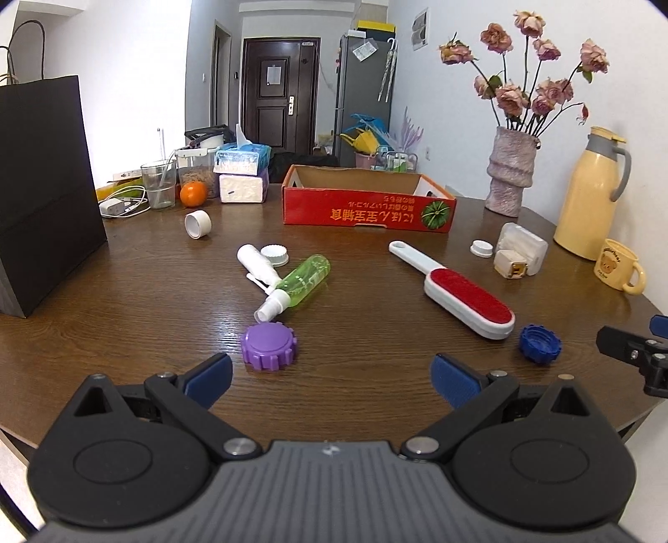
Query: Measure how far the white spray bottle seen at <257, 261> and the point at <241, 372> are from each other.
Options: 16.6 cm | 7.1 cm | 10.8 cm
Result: 16.6 cm
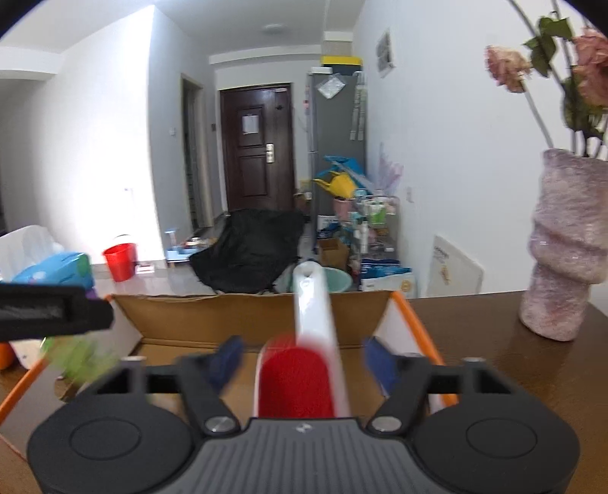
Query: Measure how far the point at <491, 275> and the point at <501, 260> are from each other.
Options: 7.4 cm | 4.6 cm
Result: 7.4 cm
